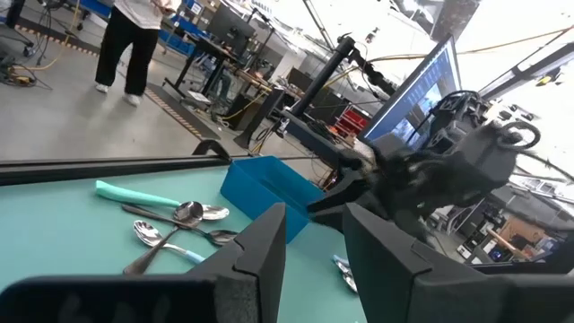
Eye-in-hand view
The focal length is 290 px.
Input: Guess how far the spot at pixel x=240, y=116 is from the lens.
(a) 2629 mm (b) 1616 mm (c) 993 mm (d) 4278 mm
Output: d
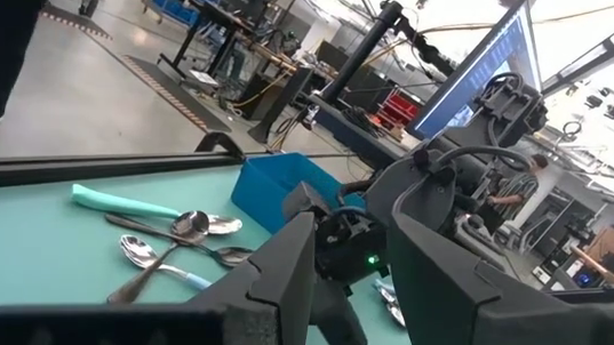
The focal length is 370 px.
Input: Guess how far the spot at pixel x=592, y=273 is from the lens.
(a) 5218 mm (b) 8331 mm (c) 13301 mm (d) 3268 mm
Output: d
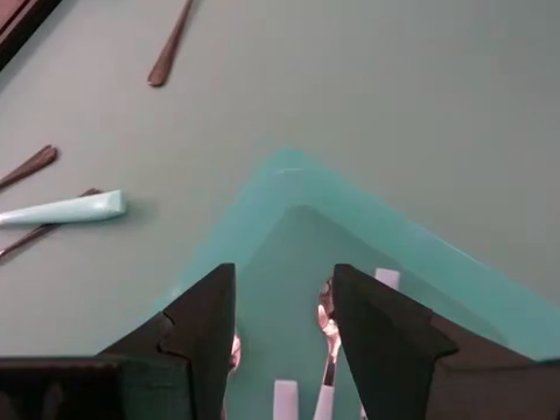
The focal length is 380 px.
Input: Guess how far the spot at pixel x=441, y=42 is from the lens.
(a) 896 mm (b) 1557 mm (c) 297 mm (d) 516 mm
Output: c
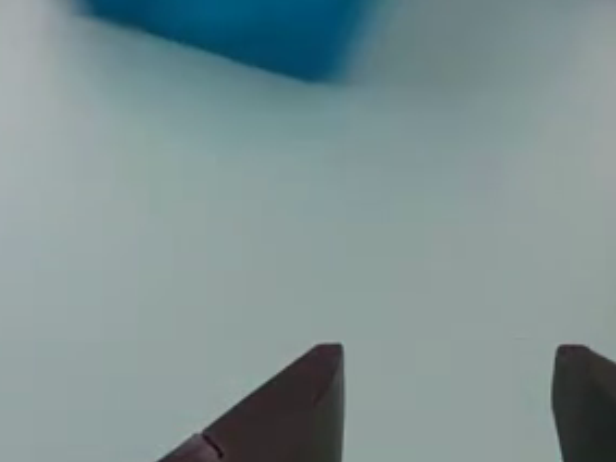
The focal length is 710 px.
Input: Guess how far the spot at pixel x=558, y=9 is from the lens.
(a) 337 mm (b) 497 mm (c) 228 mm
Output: b
